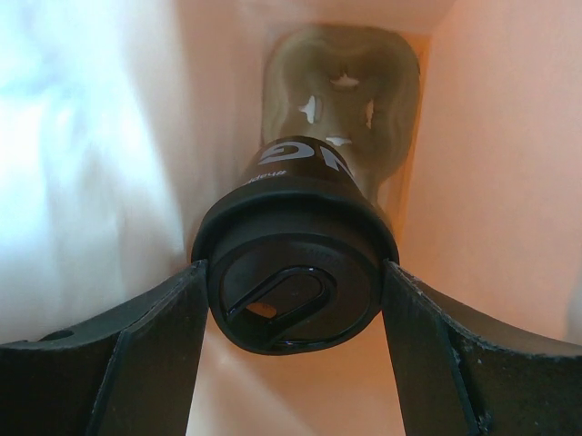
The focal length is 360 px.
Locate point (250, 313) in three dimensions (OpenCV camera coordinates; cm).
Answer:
(-2.0, 3.9, 15.3)

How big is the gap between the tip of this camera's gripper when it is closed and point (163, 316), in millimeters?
65

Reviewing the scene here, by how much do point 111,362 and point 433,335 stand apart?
7.4cm

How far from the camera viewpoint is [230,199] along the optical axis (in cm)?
13.7

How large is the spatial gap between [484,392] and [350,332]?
92 mm

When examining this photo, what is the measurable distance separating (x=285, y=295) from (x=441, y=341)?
0.073m

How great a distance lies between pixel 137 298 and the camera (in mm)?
101

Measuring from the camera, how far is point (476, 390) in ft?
0.225

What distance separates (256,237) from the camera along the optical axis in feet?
0.416

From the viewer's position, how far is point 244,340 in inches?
5.99

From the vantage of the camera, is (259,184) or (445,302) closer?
(445,302)

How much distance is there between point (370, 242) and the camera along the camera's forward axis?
5.45 inches

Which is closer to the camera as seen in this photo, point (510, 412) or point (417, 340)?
point (510, 412)

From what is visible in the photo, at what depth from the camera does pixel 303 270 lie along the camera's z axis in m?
0.135

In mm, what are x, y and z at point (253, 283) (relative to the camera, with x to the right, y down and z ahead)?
(-18, 24, 141)

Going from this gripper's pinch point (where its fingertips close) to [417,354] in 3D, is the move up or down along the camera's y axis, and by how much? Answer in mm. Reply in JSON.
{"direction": "down", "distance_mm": 19}

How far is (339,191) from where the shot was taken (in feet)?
0.446

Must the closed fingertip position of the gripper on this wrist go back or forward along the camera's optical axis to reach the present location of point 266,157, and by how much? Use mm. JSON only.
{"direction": "forward", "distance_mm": 28}

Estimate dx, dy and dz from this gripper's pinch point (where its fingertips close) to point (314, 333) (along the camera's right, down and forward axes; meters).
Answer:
(0.008, 0.031, 0.008)

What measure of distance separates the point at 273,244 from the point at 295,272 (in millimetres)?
15

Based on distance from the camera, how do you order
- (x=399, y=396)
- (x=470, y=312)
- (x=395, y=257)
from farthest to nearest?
(x=395, y=257), (x=399, y=396), (x=470, y=312)

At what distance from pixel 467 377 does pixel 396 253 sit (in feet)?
0.246

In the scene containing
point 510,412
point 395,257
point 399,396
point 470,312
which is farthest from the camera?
point 395,257

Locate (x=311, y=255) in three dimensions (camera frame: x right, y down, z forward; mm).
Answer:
(5, 12, 132)

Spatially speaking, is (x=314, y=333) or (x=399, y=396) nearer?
(x=399, y=396)

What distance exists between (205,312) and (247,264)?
1.01 inches

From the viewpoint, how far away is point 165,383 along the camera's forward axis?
0.097 meters
